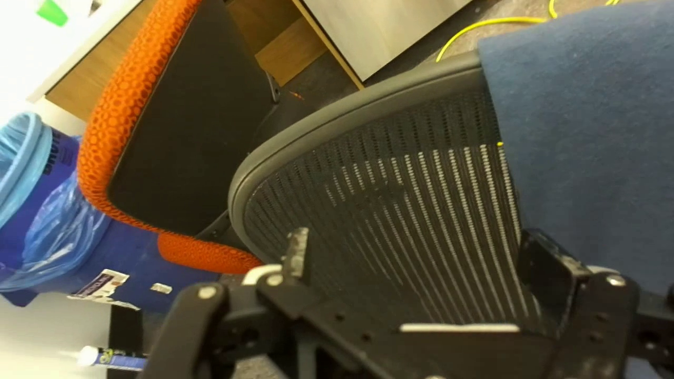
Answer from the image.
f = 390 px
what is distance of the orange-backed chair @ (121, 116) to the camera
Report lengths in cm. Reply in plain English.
57.2 cm.
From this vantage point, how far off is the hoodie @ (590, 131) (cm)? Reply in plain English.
Somewhere near 21.6 cm.
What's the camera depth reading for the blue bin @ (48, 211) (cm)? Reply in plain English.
Maybe 110.9 cm.
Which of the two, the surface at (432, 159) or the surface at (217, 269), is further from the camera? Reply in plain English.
The surface at (217, 269) is further.
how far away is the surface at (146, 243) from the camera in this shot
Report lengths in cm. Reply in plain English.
I'd say 134.0 cm.
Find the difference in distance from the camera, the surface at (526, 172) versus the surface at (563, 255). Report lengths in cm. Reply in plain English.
The surface at (526, 172) sits 11.4 cm further back.
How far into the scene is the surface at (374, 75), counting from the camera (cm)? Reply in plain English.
Maybe 161.5 cm.
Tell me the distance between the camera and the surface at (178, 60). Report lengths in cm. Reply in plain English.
Close to 64.4 cm.
